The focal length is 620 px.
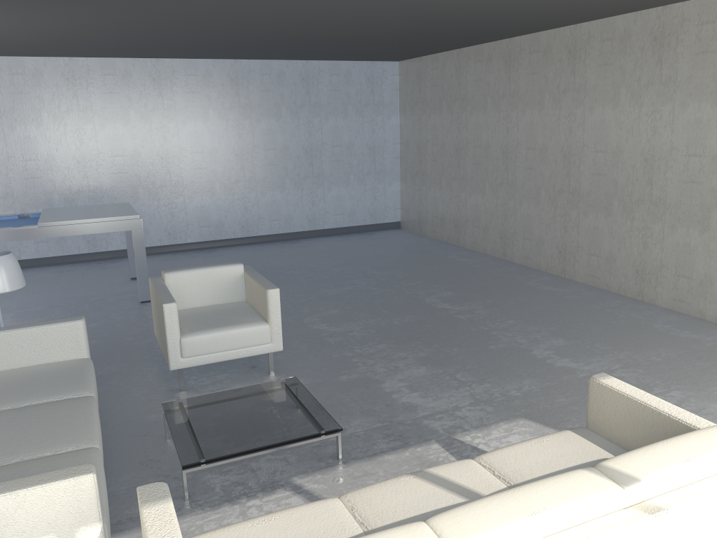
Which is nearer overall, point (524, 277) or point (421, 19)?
point (421, 19)

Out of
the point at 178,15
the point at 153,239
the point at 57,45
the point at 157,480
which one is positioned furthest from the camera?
the point at 153,239

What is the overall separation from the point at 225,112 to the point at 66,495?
7.01 metres

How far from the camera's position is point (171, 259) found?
796 cm

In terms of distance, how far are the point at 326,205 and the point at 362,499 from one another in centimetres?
724

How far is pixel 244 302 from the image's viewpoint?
15.1 feet

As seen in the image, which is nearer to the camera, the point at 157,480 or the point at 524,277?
the point at 157,480

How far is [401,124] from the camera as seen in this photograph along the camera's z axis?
9331mm

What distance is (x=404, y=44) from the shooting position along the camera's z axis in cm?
714

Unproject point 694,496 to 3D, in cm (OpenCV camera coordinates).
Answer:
(95, 64, 176)

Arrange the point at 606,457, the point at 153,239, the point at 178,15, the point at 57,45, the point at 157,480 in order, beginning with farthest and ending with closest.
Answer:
the point at 153,239, the point at 57,45, the point at 178,15, the point at 157,480, the point at 606,457

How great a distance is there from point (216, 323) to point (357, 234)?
542 centimetres

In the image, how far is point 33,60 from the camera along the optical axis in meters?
7.29

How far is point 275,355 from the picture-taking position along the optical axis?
179 inches

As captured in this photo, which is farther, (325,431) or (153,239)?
(153,239)

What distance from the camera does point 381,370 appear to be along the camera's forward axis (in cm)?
423

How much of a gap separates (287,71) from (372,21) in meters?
3.34

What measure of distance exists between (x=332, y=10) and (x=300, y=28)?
0.93m

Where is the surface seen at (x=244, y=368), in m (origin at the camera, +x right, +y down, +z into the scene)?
(-0.80, 0.69, 4.34)

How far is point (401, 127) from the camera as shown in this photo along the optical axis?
9.34 m

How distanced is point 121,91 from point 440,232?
454 centimetres

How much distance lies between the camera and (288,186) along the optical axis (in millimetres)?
8875

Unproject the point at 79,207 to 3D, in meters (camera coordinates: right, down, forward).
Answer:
(-2.96, -0.66, 6.59)
